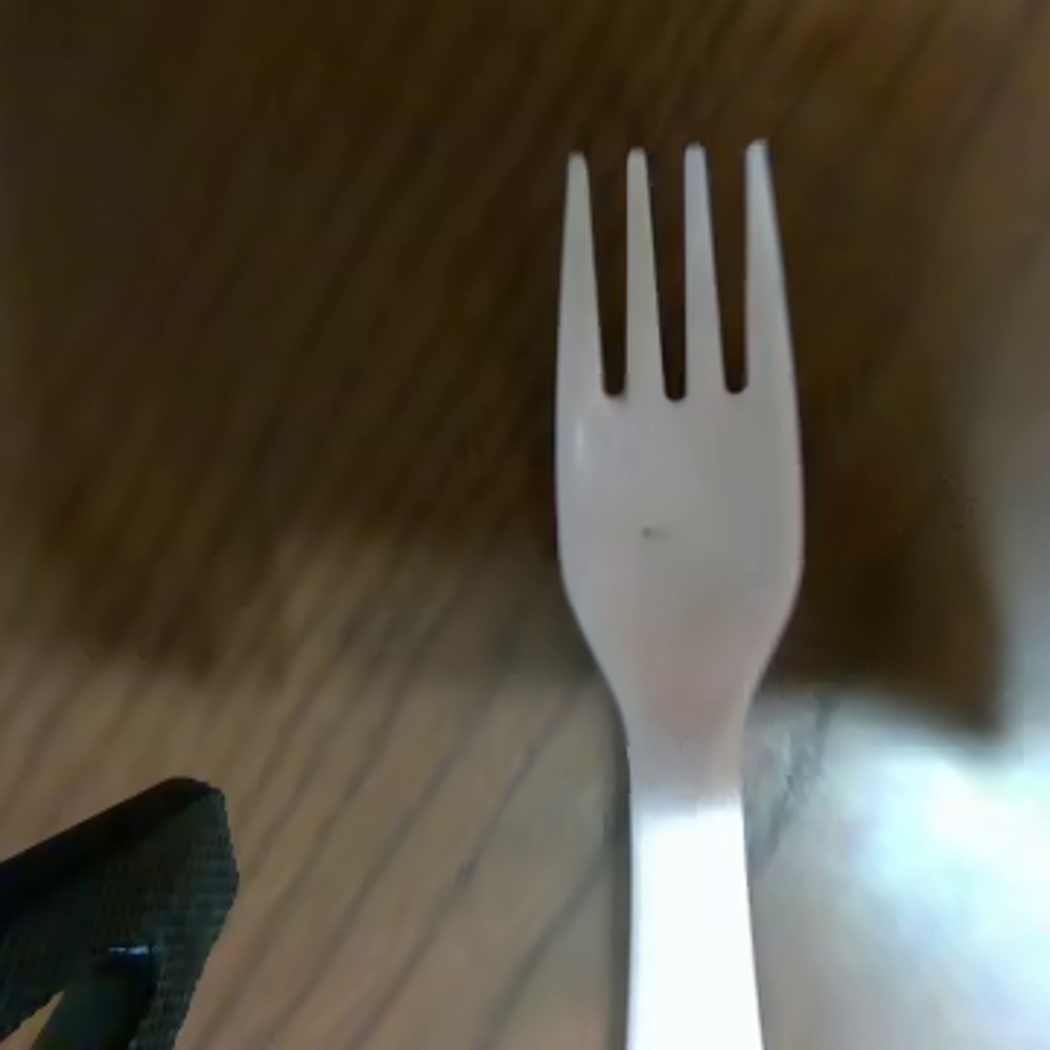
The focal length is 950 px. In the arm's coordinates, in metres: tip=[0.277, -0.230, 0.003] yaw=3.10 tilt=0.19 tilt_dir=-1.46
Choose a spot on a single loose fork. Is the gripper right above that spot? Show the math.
Single loose fork: at (683, 555)
Where the gripper would land: (645, 790)
Offset right in the image: about 0.004 m
Offset up in the image: about 0.028 m
Image right, in the arm's axes = (cos(yaw), sin(yaw)) = (cos(3.10), sin(3.10)) = (-0.999, 0.042)
Image up, in the arm's axes = (-sin(yaw), cos(yaw)) = (-0.042, -0.999)
Move = offset right * image right + offset up * image up = 0.004 * (-0.999, 0.042) + 0.028 * (-0.042, -0.999) = (-0.005, -0.028) m
New position = tip + move = (0.277, -0.230) + (-0.005, -0.028) = (0.272, -0.258) m
Length of the move = sqrt((-0.005)^2 + (-0.028)^2) = 0.028 m
Lined up (within 0.02 m)? 0.028 >= 0.02, so no
